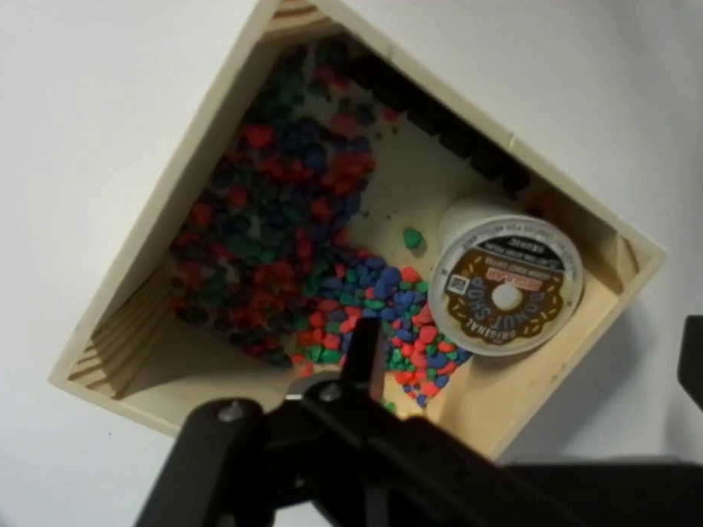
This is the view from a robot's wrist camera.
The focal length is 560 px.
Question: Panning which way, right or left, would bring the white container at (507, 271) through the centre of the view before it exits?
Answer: right

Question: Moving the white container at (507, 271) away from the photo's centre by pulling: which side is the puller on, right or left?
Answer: right

